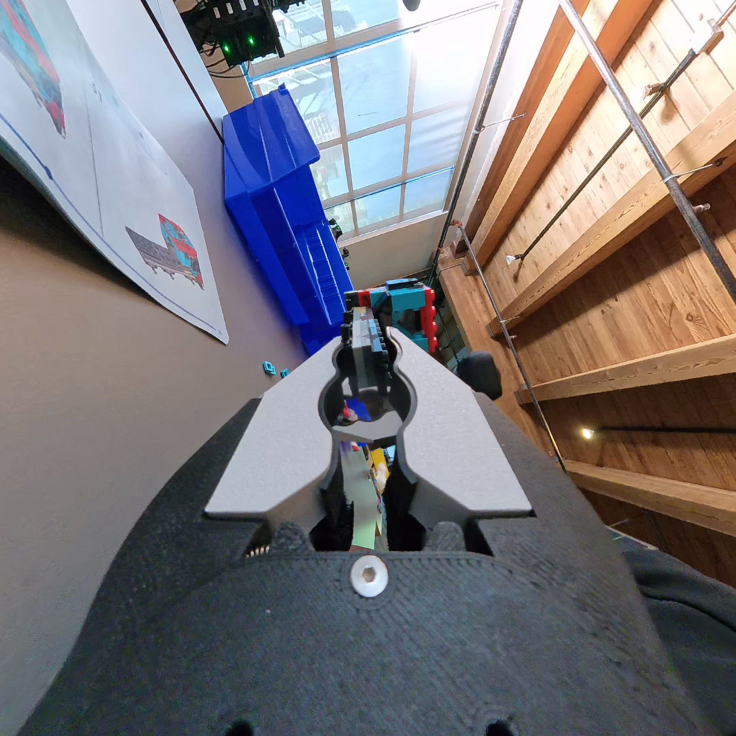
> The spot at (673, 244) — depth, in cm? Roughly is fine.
approx. 235 centimetres
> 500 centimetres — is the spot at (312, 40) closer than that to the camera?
yes
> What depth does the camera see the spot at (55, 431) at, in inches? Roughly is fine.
approx. 3 inches
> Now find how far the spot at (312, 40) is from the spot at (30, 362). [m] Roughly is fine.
approx. 3.23 metres
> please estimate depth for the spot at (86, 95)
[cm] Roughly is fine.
approx. 13 centimetres
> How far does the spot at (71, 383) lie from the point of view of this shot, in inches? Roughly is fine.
approx. 3 inches
